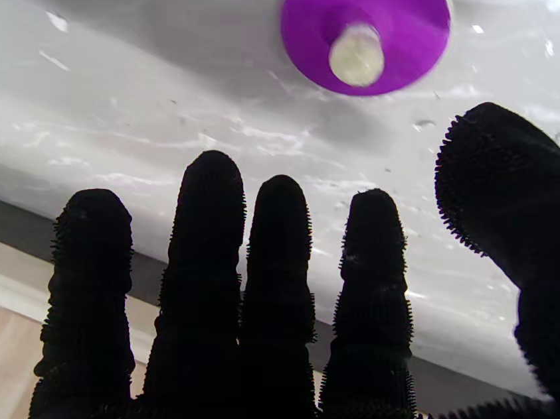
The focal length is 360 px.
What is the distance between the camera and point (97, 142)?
201 millimetres

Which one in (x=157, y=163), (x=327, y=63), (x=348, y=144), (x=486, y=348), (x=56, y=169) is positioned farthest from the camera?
(x=486, y=348)

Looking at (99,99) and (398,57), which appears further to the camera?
(99,99)

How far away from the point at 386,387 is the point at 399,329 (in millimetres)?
15

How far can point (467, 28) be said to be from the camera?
89 millimetres

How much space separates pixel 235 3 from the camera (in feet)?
0.33

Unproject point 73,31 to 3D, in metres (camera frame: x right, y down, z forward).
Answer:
(-0.075, -0.064, 0.125)

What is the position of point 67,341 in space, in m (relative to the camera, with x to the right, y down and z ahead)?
(-0.052, 0.032, 0.085)

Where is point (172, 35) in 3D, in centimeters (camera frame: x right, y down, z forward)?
(-3.5, -5.7, 11.5)

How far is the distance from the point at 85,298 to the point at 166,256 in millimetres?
342

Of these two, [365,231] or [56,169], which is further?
[56,169]

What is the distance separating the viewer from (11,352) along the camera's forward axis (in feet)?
1.23

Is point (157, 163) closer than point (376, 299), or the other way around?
point (376, 299)

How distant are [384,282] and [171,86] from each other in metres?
0.11

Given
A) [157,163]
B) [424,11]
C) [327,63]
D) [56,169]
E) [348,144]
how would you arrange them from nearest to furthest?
1. [424,11]
2. [327,63]
3. [348,144]
4. [157,163]
5. [56,169]

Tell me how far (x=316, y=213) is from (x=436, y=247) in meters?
0.07

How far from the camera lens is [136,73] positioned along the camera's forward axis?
5.38 inches

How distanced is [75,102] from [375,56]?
146 mm

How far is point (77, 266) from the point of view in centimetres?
9.1

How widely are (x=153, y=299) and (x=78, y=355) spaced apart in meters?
0.37

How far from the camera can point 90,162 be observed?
0.758 feet

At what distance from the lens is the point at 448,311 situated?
0.29m

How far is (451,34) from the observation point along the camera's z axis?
9.1cm
